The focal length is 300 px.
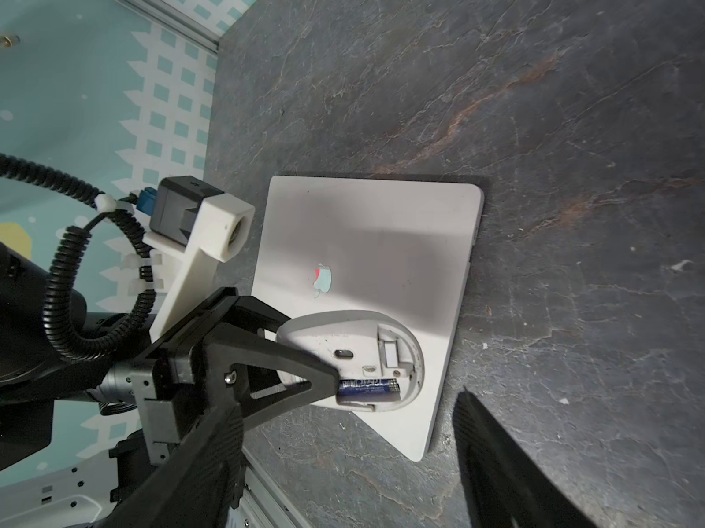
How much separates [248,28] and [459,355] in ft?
2.135

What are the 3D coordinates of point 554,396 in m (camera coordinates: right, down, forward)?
(0.129, 0.079, 0.197)

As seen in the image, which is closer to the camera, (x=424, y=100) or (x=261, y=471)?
(x=424, y=100)

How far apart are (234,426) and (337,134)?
32.9 centimetres

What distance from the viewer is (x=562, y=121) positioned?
203 millimetres

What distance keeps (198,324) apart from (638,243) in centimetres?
26.4

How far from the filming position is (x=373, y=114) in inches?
12.55

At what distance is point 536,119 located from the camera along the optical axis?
0.214 metres

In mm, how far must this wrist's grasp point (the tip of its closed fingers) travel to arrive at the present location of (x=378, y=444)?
220

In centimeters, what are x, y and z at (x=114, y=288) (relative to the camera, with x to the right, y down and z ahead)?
(-51.8, 5.0, 62.5)

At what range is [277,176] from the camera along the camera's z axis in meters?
0.440

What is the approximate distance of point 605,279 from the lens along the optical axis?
18.4cm

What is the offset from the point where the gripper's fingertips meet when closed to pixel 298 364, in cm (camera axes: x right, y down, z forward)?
(-3.0, 0.8, 8.2)

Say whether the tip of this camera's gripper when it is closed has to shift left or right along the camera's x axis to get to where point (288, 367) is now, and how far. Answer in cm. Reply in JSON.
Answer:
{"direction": "left", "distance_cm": 3.6}

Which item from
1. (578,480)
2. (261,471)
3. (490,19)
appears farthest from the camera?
(261,471)

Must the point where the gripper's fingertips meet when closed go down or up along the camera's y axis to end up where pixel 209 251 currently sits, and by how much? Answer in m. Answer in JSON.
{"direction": "up", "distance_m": 0.055}

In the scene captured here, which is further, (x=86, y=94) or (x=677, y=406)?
(x=86, y=94)

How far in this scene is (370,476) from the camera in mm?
289

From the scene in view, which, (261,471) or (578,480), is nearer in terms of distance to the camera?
(578,480)

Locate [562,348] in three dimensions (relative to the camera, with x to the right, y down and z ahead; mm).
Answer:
(134, 50, 196)

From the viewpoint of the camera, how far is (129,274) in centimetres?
64.2

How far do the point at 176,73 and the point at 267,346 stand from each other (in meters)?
0.762

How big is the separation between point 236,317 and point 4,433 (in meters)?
0.149

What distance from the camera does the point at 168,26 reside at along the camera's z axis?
0.638 meters

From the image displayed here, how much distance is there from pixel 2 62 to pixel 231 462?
2.554ft

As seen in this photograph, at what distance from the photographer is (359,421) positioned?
0.303 metres

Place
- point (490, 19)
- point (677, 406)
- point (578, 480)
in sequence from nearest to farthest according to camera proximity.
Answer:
1. point (677, 406)
2. point (578, 480)
3. point (490, 19)
